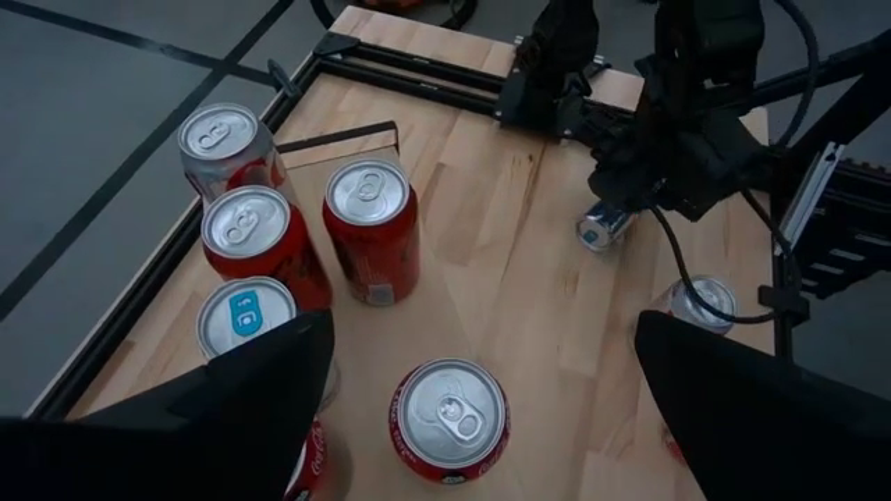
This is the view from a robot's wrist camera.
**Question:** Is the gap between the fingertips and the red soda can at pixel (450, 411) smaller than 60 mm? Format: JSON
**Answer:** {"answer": false}

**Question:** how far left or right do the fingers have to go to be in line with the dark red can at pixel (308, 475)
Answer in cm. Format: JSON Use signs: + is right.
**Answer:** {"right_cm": -7.8}

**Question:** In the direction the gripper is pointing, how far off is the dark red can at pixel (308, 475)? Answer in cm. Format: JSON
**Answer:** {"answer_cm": 7.0}

